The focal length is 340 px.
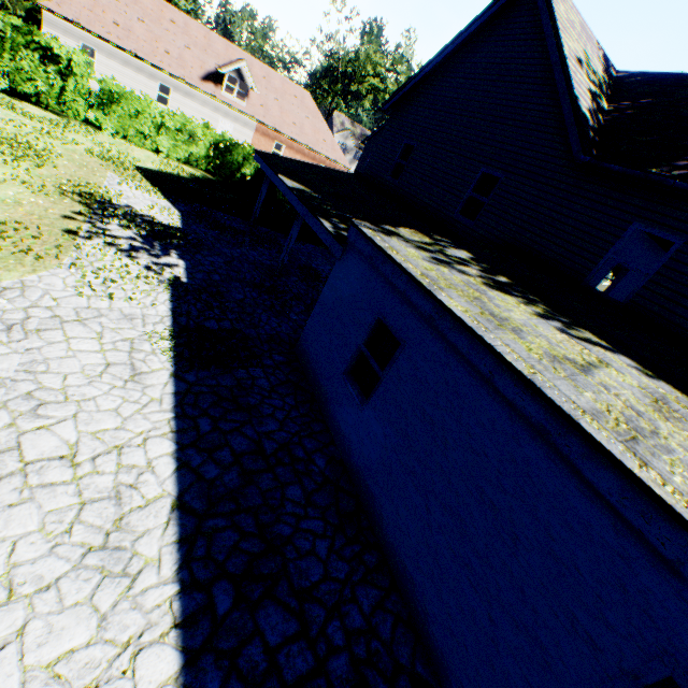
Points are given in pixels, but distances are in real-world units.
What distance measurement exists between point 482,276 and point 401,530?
4504mm

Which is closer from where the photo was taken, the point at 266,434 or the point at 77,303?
the point at 266,434

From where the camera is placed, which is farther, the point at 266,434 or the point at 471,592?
the point at 266,434

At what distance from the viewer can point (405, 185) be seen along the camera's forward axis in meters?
14.0

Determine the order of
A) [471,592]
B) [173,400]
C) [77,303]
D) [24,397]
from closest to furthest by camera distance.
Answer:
[471,592]
[24,397]
[173,400]
[77,303]

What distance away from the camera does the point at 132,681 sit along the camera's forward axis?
9.96 feet

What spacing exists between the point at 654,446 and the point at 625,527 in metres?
0.84

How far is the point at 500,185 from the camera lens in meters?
10.3

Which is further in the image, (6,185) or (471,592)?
(6,185)

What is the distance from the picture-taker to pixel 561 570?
3.28 metres

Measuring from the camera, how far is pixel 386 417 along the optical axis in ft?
18.3

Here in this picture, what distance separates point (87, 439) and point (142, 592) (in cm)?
212

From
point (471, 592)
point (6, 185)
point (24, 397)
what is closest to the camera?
point (471, 592)

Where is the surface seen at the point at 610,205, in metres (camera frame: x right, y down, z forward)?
(6.07, -3.15, 7.85)

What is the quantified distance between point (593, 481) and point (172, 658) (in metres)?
4.27

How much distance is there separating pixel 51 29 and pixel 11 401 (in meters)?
33.6

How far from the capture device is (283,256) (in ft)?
38.6

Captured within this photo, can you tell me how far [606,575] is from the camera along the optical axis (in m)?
2.99

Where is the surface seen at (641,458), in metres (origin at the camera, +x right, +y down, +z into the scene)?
(2.61, 1.00, 3.02)

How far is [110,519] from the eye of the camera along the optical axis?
3947 mm

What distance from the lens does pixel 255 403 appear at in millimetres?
6543

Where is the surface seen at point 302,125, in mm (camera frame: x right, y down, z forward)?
(-4121, -21781, 34250)

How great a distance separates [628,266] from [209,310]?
9554 millimetres
